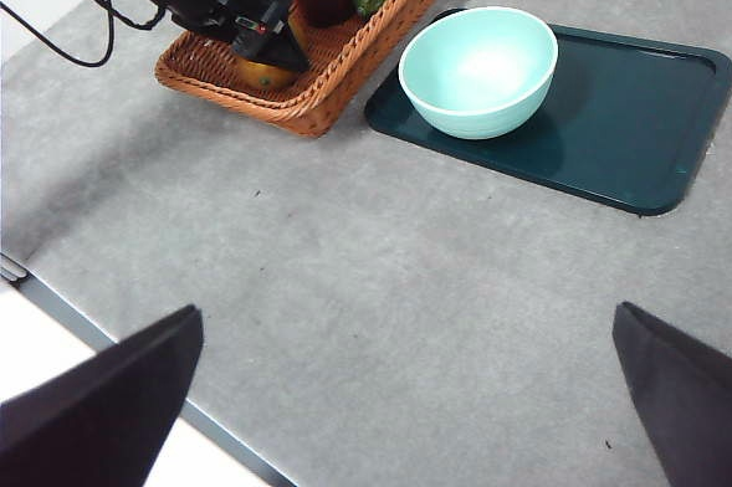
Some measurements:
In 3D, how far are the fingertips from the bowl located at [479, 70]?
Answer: It's 376 millimeters.
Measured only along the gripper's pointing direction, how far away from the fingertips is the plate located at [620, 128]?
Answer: Around 302 millimeters to go.
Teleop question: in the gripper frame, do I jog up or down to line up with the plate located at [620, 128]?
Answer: Go down.
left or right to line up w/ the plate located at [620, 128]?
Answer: Right.
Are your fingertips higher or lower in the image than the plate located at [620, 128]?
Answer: The fingertips are lower in the image.
